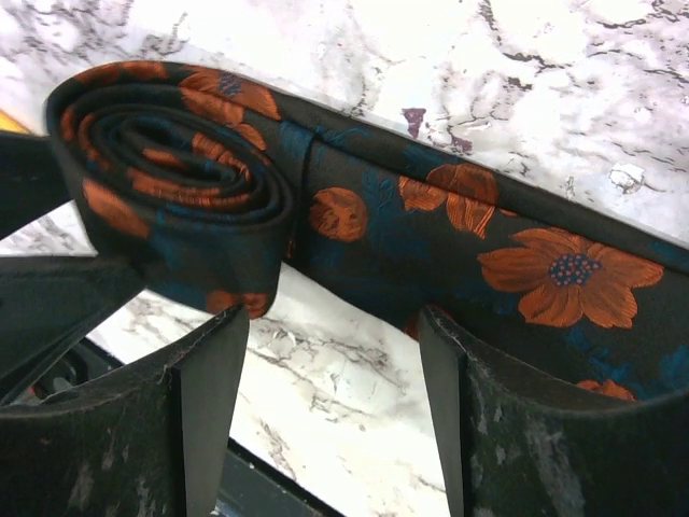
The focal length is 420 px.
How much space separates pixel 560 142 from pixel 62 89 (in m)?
0.162

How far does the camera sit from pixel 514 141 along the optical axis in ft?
0.401

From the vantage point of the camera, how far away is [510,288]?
130mm

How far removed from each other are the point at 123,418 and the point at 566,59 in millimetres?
129

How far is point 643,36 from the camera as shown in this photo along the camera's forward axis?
3.96 inches

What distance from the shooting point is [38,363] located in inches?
4.84

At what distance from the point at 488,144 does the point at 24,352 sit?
0.485ft

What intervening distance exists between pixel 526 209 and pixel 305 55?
8.8cm

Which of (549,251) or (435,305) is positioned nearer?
(549,251)

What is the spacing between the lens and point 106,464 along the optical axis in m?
0.065

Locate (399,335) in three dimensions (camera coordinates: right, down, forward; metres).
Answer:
(0.021, 0.029, 0.167)

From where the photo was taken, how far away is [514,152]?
0.123 m

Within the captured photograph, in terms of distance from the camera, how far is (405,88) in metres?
0.130

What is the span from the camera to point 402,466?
196 millimetres

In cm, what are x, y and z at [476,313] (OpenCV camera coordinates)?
(4.2, 1.7, 13.9)

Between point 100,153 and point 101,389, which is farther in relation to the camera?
point 100,153

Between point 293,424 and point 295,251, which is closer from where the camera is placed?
point 295,251
